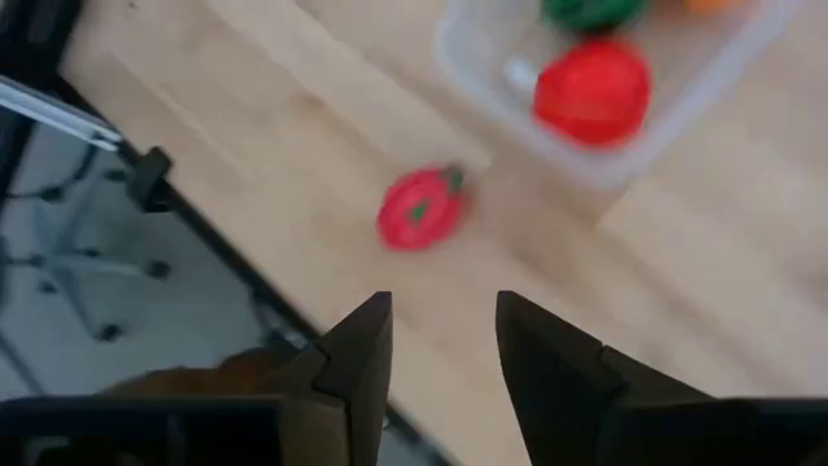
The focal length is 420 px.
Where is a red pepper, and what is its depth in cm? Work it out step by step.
Pixel: (421, 211)
Opposite edges: (382, 208), (461, 208)
Apparent size = 461 − 382 = 79 px
Actual size ≈ 5.0 cm
Depth = focal length × actual size ÷ apparent size = 420 × 5.0 ÷ 79 = 26.6 cm
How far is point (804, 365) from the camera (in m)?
0.236
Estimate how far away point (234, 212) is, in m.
0.356
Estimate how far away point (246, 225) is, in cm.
35.3
